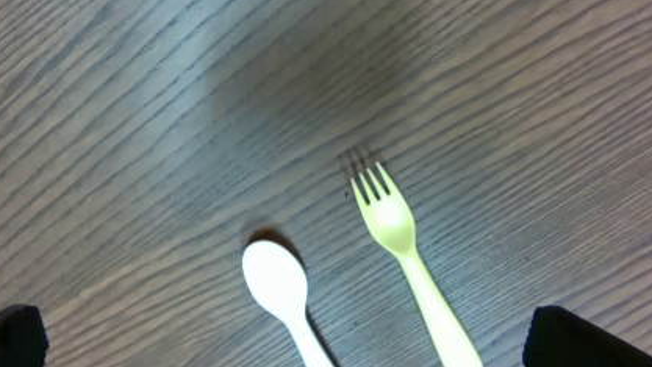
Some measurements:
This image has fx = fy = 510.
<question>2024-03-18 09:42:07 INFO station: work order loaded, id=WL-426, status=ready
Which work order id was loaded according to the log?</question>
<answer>The work order id is WL-426.</answer>
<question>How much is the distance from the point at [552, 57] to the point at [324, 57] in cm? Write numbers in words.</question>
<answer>twelve centimetres</answer>
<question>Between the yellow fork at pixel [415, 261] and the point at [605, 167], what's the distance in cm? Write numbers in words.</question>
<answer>twelve centimetres</answer>
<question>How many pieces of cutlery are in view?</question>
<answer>Two</answer>
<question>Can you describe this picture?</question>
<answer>A white spoon and a pale yellow-green fork lie side by side on a brown wood-grain surface, with dark gripper tips at the lower corners.</answer>
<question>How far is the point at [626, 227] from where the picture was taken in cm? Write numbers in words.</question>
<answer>thirty-one centimetres</answer>
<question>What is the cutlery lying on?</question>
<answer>A brown wood-grain surface</answer>
